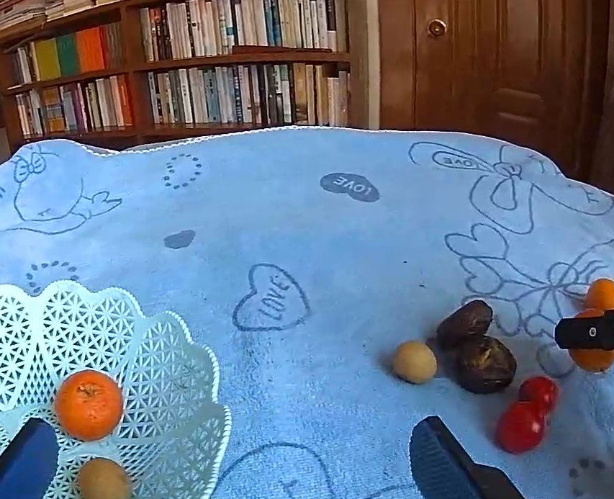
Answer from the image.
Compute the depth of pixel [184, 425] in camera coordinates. 7.9 inches.
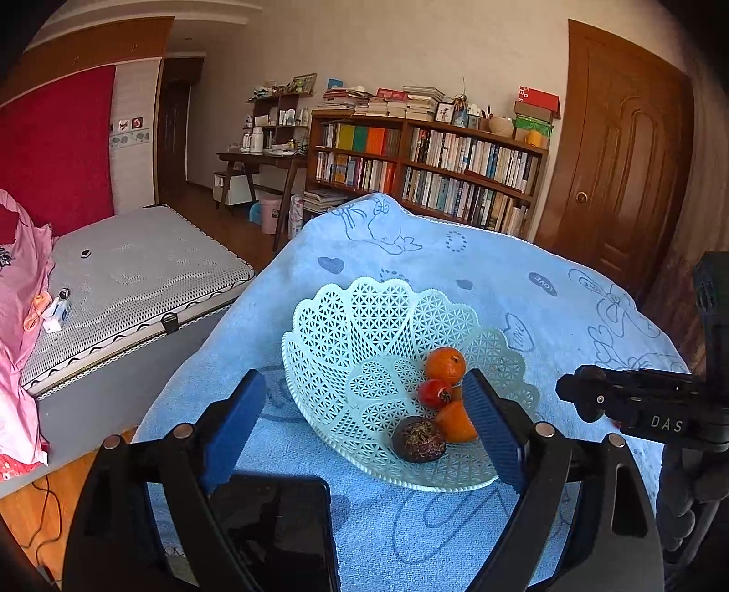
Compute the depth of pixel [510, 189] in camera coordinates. 47.2 inches.
